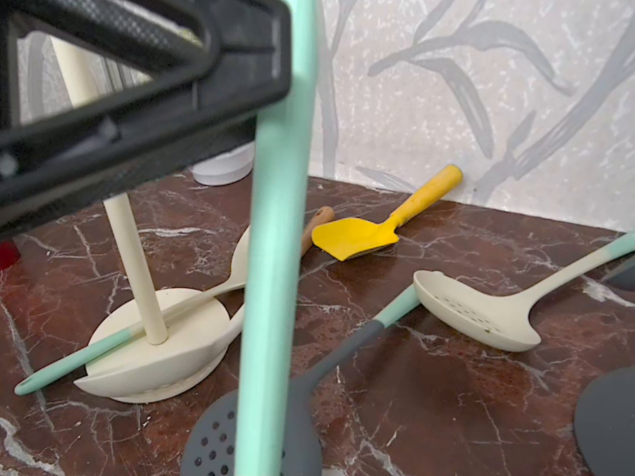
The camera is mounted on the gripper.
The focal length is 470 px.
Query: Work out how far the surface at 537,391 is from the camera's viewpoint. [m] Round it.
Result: 0.38
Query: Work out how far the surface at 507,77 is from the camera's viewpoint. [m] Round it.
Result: 0.55
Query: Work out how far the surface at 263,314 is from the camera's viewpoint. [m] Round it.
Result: 0.08
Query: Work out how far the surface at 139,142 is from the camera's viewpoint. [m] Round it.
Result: 0.07
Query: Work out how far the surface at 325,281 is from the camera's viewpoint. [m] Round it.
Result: 0.49
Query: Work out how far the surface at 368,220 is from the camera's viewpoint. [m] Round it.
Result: 0.58
